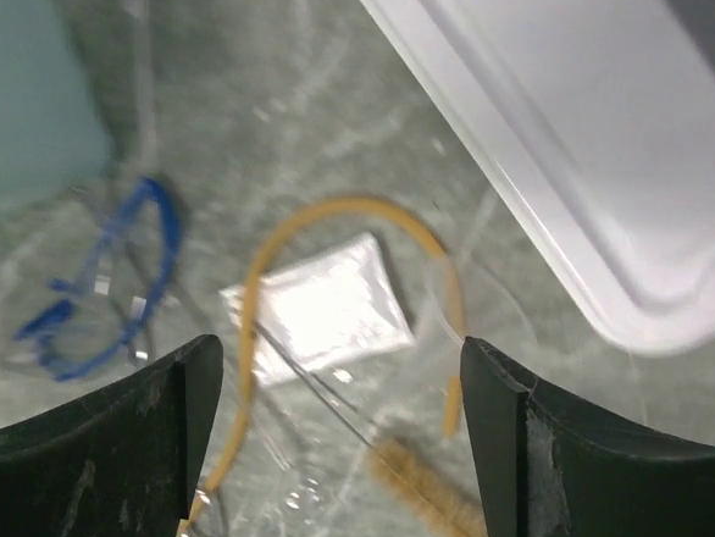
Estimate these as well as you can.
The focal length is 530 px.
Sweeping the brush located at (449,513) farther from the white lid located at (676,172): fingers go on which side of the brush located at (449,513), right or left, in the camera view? right
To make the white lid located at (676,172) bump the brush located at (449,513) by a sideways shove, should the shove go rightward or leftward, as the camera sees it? leftward
